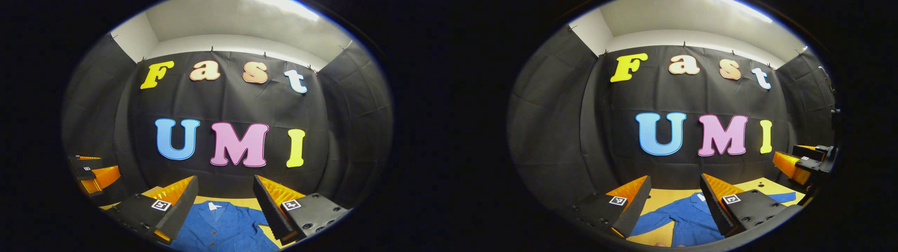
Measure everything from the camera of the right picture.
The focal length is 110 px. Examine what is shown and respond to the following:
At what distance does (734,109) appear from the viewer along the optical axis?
0.70 meters

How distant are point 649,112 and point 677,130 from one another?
0.23 m

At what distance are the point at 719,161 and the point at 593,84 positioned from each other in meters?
1.20

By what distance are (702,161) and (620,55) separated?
1.21 metres

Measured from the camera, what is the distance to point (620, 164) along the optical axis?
73.2 centimetres

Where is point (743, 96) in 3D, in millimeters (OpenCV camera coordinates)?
(536, -279, 704)

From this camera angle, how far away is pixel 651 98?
725 millimetres

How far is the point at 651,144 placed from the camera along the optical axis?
71.3cm

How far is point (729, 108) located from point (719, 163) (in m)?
0.45

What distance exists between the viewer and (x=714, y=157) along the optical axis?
71.5 centimetres

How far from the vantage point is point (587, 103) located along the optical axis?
25.60 inches

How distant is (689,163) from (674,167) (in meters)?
0.11

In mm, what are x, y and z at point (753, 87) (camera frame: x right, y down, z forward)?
(662, -385, 687)

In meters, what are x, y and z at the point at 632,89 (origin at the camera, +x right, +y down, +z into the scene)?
(-0.298, -0.323, 0.722)

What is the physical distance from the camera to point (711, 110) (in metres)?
0.71

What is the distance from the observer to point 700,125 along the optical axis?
2.361 ft

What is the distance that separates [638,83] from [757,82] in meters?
0.98

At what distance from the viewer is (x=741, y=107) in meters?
0.70

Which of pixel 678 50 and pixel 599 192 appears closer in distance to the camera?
pixel 599 192
